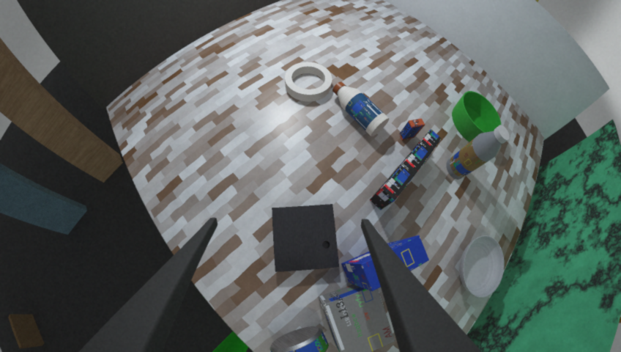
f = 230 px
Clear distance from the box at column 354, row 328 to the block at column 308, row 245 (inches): 1.5
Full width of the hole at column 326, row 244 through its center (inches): 0.5
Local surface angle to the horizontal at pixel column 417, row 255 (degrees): 0
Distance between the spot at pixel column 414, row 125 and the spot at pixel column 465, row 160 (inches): 5.0
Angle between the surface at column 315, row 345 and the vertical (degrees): 50
